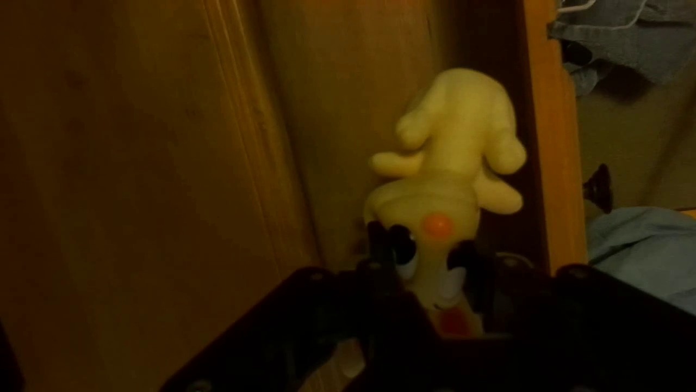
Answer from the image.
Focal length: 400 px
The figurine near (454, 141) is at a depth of 0.174 m.
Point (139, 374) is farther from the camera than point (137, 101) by 0.070 m.
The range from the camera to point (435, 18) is 0.299 m.
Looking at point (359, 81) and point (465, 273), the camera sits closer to point (465, 273).
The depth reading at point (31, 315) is 0.318 m.
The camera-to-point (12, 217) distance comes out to 0.289 m.
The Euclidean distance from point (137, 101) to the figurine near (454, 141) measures 0.170 m.
